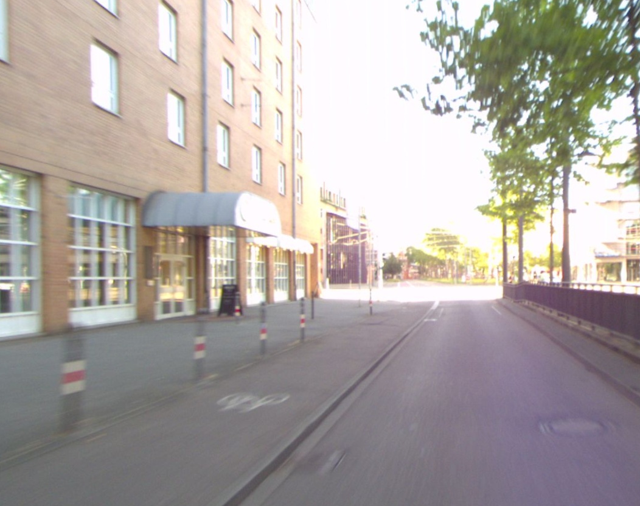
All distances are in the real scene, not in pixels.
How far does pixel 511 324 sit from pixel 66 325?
38.3ft

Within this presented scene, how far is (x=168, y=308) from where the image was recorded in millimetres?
22898

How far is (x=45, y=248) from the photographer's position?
1492cm

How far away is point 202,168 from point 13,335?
10.1 meters

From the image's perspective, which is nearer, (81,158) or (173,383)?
(173,383)

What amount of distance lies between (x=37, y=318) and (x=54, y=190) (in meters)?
3.03

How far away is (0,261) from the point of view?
14.5 meters

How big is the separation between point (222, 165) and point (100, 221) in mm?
6789

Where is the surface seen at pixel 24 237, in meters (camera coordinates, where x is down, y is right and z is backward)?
(-0.29, -6.39, -14.99)

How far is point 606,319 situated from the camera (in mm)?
8996

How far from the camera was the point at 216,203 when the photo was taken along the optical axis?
18.5 metres

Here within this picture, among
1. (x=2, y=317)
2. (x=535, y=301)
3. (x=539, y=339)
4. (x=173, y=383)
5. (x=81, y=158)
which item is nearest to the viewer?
(x=173, y=383)

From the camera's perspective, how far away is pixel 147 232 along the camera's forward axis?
1901 centimetres

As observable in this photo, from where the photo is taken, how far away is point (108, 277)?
57.1 feet

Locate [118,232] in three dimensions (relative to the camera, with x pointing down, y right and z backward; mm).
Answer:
(-508, -5388, -18041)

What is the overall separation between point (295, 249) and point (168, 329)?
15.7 m

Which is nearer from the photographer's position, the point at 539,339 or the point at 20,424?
the point at 20,424

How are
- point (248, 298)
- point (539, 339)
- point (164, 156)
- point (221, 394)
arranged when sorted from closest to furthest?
point (221, 394) → point (539, 339) → point (164, 156) → point (248, 298)

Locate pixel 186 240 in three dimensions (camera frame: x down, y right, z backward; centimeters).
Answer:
(-36, -436, -2189)

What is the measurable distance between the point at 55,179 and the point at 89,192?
5.12ft

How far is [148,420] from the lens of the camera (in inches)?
275

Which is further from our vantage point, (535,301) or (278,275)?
(278,275)

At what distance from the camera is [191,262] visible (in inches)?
883
